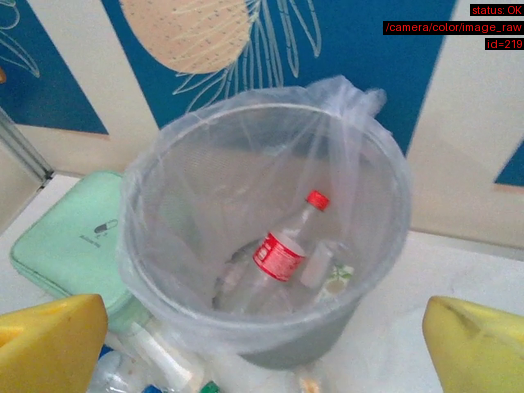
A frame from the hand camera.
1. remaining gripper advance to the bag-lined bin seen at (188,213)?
~275 mm
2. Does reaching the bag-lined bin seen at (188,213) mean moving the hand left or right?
Left
